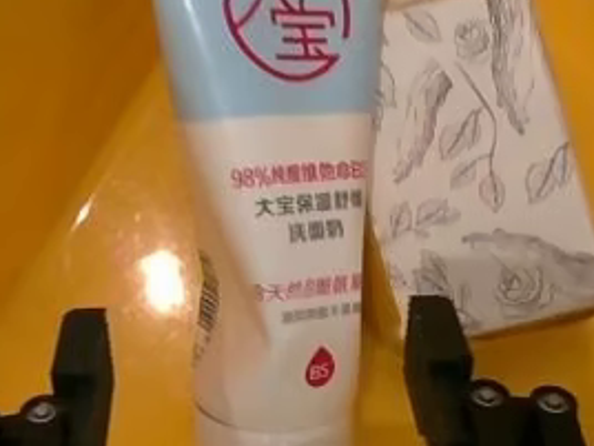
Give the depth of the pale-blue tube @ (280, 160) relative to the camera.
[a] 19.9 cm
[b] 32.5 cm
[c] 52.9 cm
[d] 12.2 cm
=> a
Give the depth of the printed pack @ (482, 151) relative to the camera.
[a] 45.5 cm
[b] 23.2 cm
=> b
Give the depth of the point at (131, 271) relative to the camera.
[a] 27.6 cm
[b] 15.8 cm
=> a
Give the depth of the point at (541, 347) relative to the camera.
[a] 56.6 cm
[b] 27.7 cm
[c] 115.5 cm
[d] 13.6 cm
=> b
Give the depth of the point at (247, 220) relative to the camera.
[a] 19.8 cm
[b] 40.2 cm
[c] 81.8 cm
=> a
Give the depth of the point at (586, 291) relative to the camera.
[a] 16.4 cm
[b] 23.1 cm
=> b
